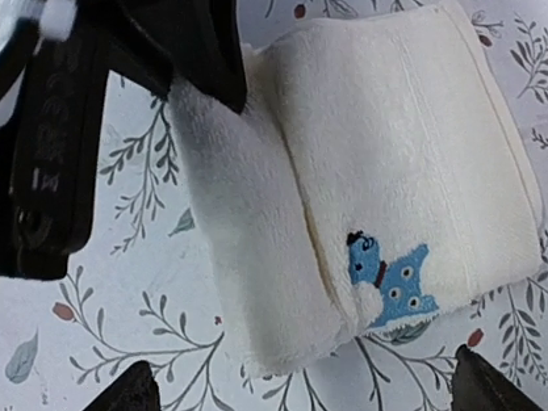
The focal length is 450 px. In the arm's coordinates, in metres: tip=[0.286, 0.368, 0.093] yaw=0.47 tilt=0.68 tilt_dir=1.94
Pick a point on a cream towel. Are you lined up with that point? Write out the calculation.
Cream towel: at (405, 171)
Going straight down, the gripper lands at: (294, 344)
Offset right in the image ≈ 0.051 m
Offset up in the image ≈ 0.065 m
Image right, in the arm's axes = (cos(yaw), sin(yaw)) = (cos(0.47), sin(0.47)) = (0.892, 0.453)
Image up, in the arm's axes = (-sin(yaw), cos(yaw)) = (-0.453, 0.892)
Move = offset right × image right + offset up × image up = 0.051 × (0.892, 0.453) + 0.065 × (-0.453, 0.892) = (0.016, 0.081) m
New position = tip + move = (0.286, 0.368) + (0.016, 0.081) = (0.302, 0.449) m
Distance to move = √(0.016² + 0.081²) = 0.083 m
Lined up (within 0.02 m)? 0.083 ≥ 0.02, so no
